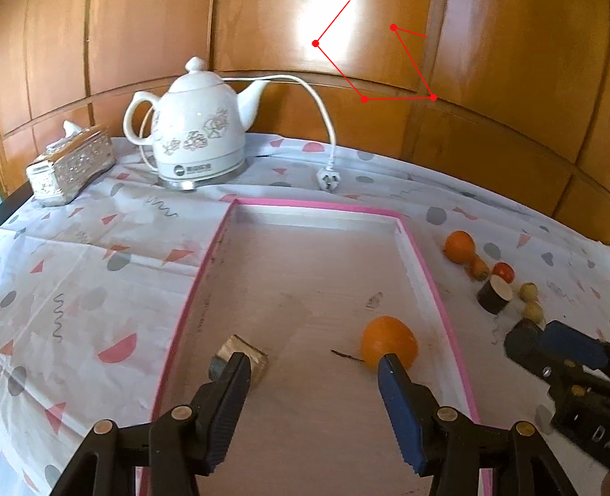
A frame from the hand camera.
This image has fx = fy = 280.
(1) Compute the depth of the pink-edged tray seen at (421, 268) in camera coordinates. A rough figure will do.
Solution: 9 inches.
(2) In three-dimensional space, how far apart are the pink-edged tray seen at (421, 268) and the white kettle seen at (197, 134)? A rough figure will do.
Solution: 13 inches.
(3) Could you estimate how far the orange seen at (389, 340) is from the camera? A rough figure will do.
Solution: 6 inches.
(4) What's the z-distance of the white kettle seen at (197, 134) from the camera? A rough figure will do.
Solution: 13 inches.
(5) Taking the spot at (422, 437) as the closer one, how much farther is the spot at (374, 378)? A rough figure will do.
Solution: 5 inches.
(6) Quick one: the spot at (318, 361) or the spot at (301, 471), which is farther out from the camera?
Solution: The spot at (318, 361).
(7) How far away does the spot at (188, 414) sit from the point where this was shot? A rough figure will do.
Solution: 3 inches.
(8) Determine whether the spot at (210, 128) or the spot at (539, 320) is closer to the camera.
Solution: The spot at (539, 320).
